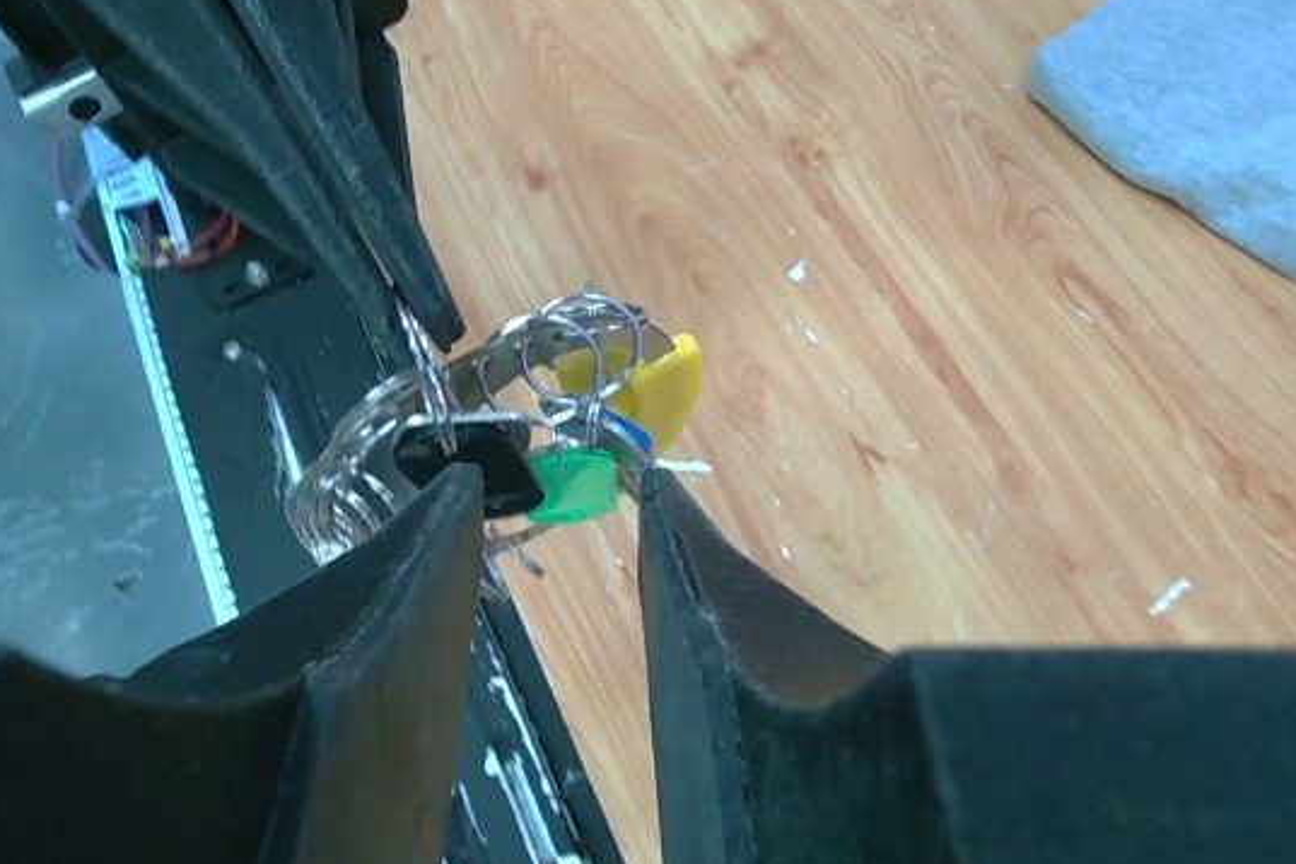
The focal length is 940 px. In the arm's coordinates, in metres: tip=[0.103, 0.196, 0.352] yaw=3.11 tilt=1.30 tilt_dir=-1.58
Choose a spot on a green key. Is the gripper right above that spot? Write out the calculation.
Green key: at (575, 481)
Where the gripper would land: (642, 703)
Offset right in the picture ≈ 0.000 m
Offset up in the picture ≈ 0.010 m
Picture right, in the arm's axes = (cos(yaw), sin(yaw)) = (cos(3.11), sin(3.11)) = (-1.000, 0.032)
Picture up, in the arm's axes = (-sin(yaw), cos(yaw)) = (-0.032, -1.000)
Move = offset right × picture right + offset up × picture up = 0.000 × (-1.000, 0.032) + 0.010 × (-0.032, -1.000) = (0.000, -0.010) m
Target = tip + move = (0.103, 0.196) + (0.000, -0.010) = (0.103, 0.186) m
Distance to move = √(0.000² + (-0.010)²) = 0.010 m
Lined up (within 0.02 m)? 0.010 < 0.02, so yes
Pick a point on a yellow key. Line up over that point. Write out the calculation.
Yellow key: at (662, 392)
Where the gripper would land: (642, 703)
Offset right in the picture ≈ 0.017 m
Offset up in the picture ≈ 0.032 m
Picture right, in the arm's axes = (cos(yaw), sin(yaw)) = (cos(3.11), sin(3.11)) = (-1.000, 0.032)
Picture up, in the arm's axes = (-sin(yaw), cos(yaw)) = (-0.032, -1.000)
Move = offset right × picture right + offset up × picture up = 0.017 × (-1.000, 0.032) + 0.032 × (-0.032, -1.000) = (-0.018, -0.031) m
Target = tip + move = (0.103, 0.196) + (-0.018, -0.031) = (0.085, 0.165) m
Distance to move = √((-0.018)² + (-0.031)²) = 0.036 m
Lined up already (within 0.02 m)? 0.036 ≥ 0.02, so no
